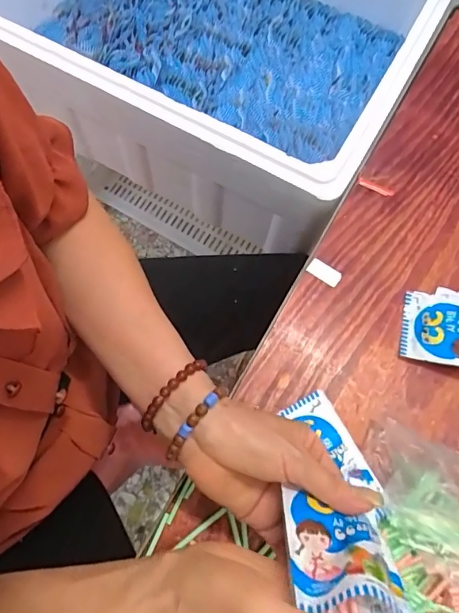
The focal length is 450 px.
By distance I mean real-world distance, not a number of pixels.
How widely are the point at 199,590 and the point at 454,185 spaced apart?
45.9 cm

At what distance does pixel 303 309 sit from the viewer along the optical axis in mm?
456

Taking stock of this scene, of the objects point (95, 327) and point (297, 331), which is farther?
point (297, 331)

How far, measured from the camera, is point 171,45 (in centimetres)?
67.6

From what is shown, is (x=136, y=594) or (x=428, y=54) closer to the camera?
(x=136, y=594)

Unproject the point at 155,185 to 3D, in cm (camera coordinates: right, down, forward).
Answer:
(-11.6, -18.9, 67.6)

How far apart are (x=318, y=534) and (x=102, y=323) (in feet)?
0.65

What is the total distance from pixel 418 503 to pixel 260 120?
20.12 inches

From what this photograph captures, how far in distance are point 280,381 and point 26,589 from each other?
24.6 cm

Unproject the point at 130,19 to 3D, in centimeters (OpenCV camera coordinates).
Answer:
(-16.1, -46.8, 67.7)

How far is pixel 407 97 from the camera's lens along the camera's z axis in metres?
0.55

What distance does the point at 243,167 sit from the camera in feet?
1.68

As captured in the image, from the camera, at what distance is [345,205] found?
1.607ft

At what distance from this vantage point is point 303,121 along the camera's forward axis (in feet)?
2.13

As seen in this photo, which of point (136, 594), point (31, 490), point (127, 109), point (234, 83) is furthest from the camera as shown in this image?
point (234, 83)

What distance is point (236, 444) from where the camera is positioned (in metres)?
0.32

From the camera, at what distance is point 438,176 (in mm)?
509

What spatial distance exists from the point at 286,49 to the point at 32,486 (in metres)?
0.68

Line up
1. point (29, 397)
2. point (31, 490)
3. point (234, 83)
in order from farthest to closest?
1. point (234, 83)
2. point (31, 490)
3. point (29, 397)

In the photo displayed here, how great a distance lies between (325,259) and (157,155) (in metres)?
0.28

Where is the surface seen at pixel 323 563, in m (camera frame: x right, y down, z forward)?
(0.052, 0.143, 0.285)

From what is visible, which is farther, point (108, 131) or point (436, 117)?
point (108, 131)

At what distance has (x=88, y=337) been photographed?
1.152ft
